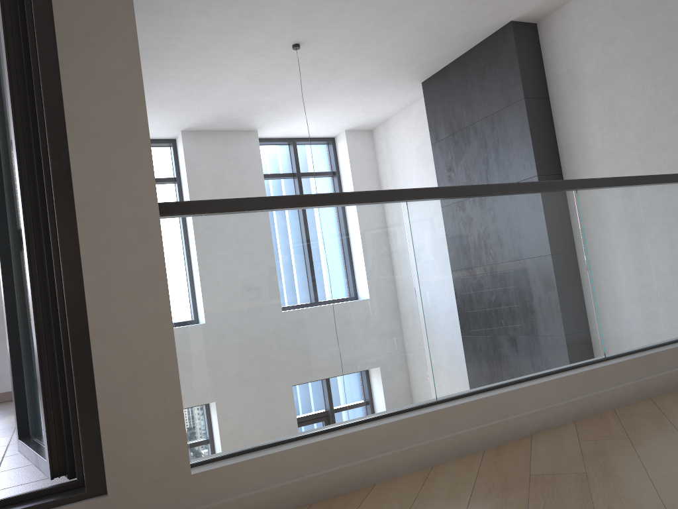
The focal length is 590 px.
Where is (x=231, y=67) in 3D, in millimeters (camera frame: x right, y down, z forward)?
(-1032, -1787, 5630)

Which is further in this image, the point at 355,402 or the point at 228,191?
the point at 228,191

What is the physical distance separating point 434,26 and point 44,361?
181 inches

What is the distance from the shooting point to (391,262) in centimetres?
241

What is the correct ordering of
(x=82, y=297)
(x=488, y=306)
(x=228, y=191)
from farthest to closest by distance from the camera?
(x=228, y=191) → (x=488, y=306) → (x=82, y=297)

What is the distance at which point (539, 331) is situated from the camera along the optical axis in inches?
107

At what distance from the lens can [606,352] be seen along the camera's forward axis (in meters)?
2.88

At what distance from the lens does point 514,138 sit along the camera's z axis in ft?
18.3

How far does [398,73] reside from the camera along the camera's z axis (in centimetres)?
643

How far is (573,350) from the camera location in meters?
2.78

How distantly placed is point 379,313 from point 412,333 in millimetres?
173

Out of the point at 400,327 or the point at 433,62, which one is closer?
the point at 400,327

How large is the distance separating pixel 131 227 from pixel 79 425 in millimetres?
628

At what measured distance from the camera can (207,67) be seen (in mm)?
5536

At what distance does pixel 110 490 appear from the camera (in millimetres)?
1772

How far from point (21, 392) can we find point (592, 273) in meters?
2.67

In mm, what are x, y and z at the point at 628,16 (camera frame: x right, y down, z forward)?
(2346, -1932, 4766)

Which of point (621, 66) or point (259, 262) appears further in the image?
point (621, 66)

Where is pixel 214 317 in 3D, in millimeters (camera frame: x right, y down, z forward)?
(-437, 220, 2066)

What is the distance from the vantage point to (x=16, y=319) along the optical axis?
2.49m

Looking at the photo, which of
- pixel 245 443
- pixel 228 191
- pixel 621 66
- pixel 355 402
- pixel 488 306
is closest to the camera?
pixel 245 443

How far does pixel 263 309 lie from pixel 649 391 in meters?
1.95

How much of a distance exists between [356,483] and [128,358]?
3.00 feet
